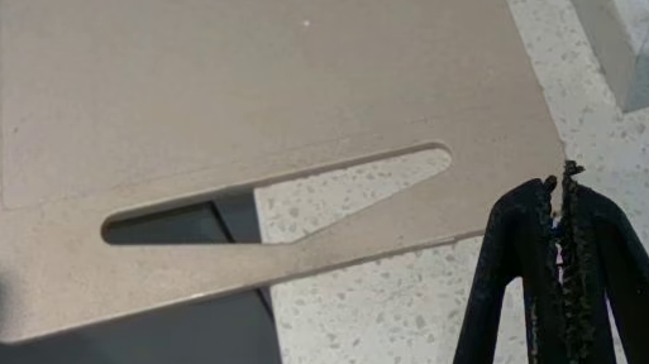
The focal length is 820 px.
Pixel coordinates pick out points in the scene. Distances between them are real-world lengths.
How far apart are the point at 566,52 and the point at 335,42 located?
0.111 metres

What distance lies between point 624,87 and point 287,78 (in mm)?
156

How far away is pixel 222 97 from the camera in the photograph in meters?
0.398

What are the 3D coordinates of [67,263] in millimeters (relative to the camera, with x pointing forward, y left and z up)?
(365, 105, -35)

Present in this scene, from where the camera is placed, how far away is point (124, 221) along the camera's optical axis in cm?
37.8

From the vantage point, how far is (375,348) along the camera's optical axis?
1.062ft

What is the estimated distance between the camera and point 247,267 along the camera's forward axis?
0.348 m

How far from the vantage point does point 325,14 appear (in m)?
0.414

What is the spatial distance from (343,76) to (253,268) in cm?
10.4

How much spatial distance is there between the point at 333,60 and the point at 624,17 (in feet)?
0.453

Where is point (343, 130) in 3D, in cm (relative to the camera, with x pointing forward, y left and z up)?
(37.8, -1.0, 2.3)

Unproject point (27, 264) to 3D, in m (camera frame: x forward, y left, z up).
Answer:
(0.368, 0.122, -0.035)

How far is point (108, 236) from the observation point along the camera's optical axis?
378 mm

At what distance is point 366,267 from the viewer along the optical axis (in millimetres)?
343

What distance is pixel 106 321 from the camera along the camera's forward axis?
34.8cm

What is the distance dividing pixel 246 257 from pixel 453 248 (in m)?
0.087

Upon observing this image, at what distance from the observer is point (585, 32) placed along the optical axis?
384 millimetres

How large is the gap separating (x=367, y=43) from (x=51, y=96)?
149 millimetres
